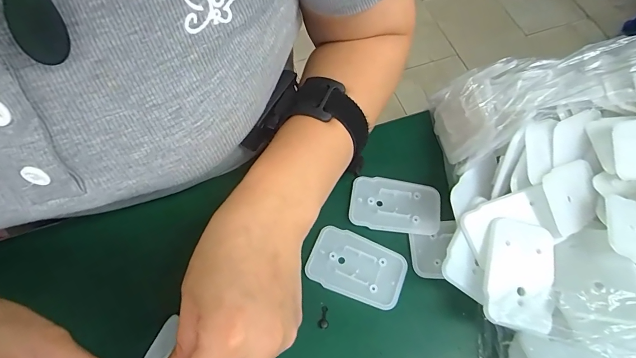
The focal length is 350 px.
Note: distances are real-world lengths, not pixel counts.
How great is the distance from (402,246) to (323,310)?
0.076 m

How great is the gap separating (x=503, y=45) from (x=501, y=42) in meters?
0.014

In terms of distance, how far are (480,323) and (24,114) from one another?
28.0cm

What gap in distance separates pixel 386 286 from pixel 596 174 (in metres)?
0.174

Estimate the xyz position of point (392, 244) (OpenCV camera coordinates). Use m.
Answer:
(0.057, 0.050, 0.269)

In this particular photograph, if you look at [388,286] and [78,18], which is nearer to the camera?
[78,18]

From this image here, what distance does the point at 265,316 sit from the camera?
0.172 metres

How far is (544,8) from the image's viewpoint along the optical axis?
128.2 cm

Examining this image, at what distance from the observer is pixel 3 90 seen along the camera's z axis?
137 millimetres

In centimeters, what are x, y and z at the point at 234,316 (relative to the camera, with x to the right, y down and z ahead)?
(-3.9, 6.4, 16.4)

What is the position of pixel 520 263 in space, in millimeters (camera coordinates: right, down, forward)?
(131, 54, 228)

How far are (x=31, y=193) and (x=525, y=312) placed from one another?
0.276 m

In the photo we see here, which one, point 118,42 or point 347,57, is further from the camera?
point 347,57

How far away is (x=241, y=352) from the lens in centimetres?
16.4

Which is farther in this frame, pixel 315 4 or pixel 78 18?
pixel 315 4

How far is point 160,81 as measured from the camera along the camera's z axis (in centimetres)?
15.9

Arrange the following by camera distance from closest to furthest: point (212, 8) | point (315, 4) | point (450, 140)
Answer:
point (212, 8) < point (315, 4) < point (450, 140)

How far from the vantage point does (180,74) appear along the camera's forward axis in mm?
161

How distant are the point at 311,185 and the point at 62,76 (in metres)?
0.133

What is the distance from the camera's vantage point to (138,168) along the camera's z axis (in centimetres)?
17.6

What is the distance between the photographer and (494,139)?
0.813 ft

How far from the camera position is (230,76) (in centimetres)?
18.0

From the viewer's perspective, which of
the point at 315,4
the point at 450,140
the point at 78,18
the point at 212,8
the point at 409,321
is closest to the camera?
the point at 78,18
